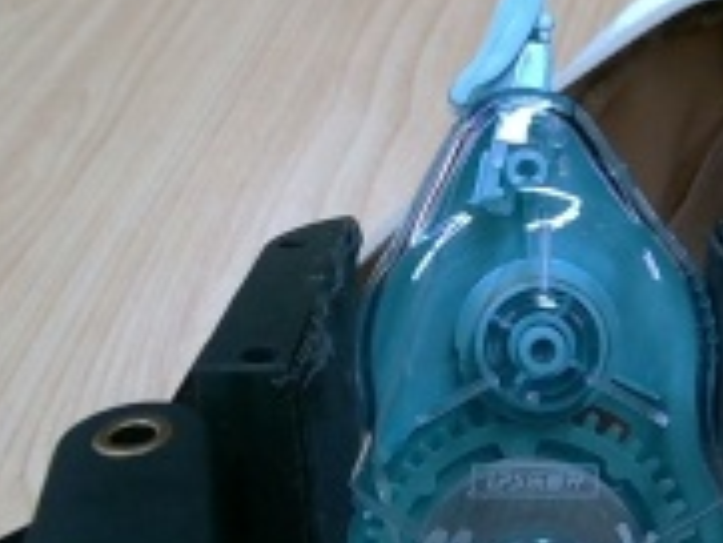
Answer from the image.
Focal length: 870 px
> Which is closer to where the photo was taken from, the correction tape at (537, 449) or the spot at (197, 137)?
correction tape at (537, 449)
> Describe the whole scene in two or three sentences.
A teal correction tape dispenser with a clear casing, visible gears and a light blue tip fills much of the right side. Black parts, one with a metal-ringed hole, stand at the lower left. Behind them is a pale wood-grain surface, with something brown and a white edge at the upper right.
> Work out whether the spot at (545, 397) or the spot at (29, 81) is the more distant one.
spot at (29, 81)
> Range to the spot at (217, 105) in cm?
32.3
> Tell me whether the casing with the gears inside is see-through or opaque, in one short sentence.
The casing is see-through, so the parts inside are visible.
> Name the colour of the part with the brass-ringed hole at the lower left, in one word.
Black
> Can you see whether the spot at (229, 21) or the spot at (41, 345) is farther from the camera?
spot at (229, 21)
